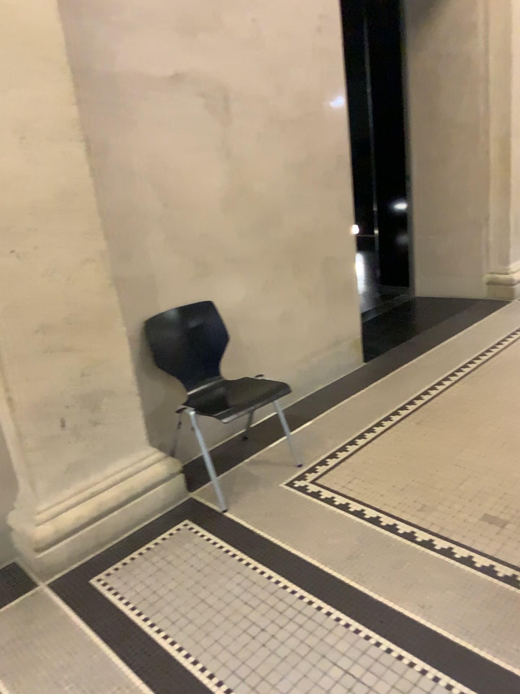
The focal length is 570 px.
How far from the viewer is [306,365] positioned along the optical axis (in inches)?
143

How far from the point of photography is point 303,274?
3479mm

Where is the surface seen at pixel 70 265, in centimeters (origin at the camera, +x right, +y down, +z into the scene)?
(-74, -31, 224)

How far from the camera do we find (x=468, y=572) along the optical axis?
2.02 meters

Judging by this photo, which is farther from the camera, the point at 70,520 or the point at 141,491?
the point at 141,491

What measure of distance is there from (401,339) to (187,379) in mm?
2191

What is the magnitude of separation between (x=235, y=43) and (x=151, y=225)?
3.38 ft

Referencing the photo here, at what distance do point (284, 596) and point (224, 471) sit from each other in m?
0.91

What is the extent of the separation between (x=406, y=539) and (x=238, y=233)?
173cm

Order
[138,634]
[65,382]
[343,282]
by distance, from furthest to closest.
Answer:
[343,282] > [65,382] > [138,634]

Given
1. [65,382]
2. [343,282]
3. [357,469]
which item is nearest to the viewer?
[65,382]

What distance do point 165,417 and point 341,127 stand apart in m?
2.05

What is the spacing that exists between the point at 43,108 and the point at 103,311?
0.79 metres

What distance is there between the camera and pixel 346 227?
3.69 m

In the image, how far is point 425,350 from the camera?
4.11m

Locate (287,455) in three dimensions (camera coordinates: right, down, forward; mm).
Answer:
(134, 568, 2957)

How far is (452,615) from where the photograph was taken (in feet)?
6.08

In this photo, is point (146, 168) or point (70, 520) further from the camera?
point (146, 168)

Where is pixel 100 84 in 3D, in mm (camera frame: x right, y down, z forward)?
(-669, -1085, 2391)

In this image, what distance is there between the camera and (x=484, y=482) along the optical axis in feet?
8.27

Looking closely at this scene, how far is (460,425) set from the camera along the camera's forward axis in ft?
9.91

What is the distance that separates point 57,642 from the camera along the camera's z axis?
1959mm

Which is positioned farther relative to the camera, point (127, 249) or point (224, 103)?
point (224, 103)
